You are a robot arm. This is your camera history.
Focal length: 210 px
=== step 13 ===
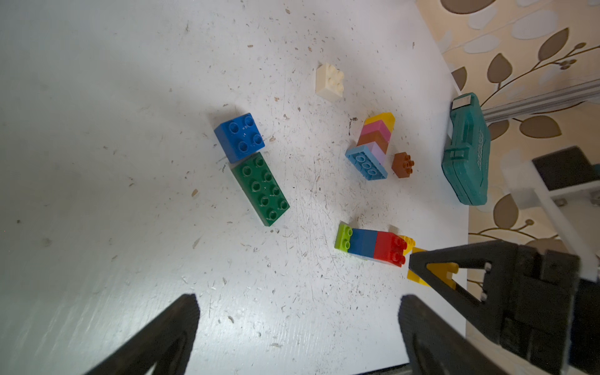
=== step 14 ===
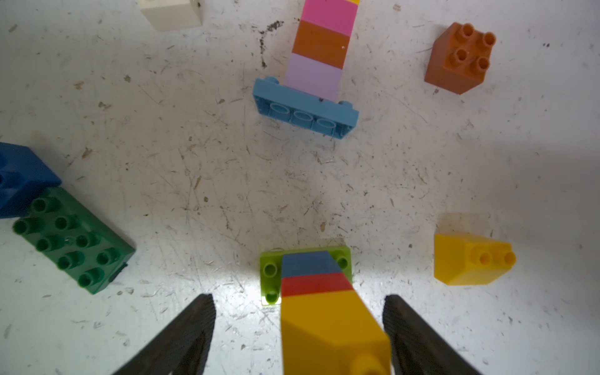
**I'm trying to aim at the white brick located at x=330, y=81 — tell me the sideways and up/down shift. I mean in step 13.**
Right 39 millimeters, up 81 millimeters

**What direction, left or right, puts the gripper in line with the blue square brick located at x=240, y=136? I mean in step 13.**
Left

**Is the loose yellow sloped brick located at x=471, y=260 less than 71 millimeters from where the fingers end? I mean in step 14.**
No

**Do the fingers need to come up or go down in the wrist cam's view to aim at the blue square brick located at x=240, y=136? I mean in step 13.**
Up

